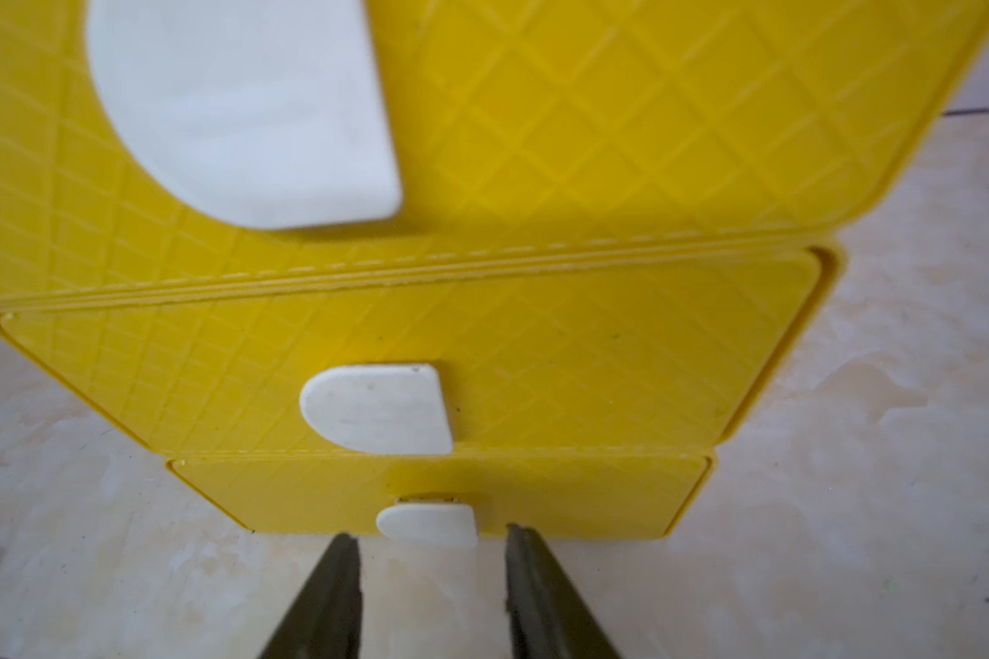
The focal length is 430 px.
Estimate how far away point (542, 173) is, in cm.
6.6
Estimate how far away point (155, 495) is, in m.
0.236
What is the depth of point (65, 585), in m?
0.211
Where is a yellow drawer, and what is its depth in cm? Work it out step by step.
Location: (583, 497)
Endpoints: (210, 500), (694, 495)
Span in pixels = √((694 − 210)² + (500 − 495)²) = 484 px
Physical span ≈ 18.3 cm
Depth = focal length × physical span / span in pixels = 430 × 18.3 / 484 = 16.3 cm
